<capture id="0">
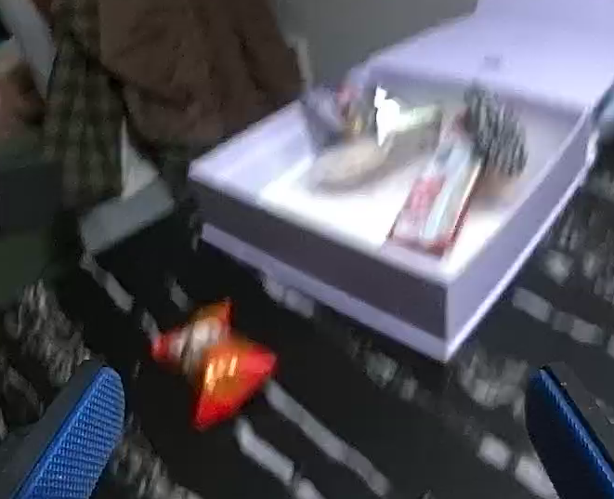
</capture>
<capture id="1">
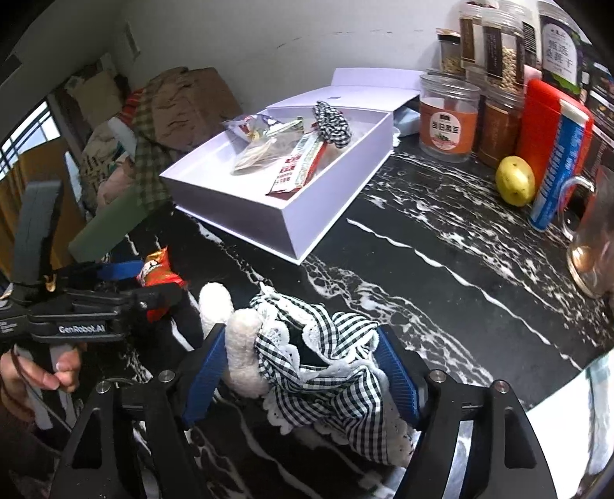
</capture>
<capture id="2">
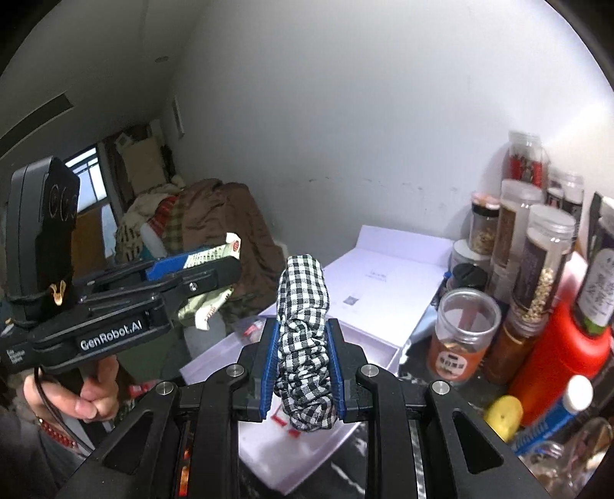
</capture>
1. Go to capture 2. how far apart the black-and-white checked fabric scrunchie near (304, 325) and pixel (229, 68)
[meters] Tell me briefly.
roughly 1.07 m
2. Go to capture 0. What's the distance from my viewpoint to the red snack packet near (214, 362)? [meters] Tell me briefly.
0.30 m from the camera.
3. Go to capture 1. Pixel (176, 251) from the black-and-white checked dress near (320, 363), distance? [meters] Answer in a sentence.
I'd say 0.21 m.
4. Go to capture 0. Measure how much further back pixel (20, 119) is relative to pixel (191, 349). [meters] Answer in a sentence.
Pixel (20, 119) is farther by 0.71 m.
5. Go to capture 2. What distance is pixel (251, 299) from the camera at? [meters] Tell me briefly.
About 0.86 m from the camera.
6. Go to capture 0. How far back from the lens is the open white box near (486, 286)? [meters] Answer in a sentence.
The camera is 0.33 m from the open white box near (486, 286).
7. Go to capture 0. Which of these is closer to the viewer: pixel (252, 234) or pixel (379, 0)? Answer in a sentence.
Pixel (252, 234) is closest.
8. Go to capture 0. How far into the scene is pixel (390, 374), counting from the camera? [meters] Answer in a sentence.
The depth is 0.32 m.
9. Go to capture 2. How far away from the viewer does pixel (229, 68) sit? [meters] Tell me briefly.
Estimated at 0.70 m.
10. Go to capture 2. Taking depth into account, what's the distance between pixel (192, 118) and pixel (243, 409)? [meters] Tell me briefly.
Somewhere around 1.75 m.
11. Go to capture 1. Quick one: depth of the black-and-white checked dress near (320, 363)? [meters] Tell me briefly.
Approximately 0.10 m.
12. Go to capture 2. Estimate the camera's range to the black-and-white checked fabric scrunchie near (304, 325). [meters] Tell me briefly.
Around 0.11 m.
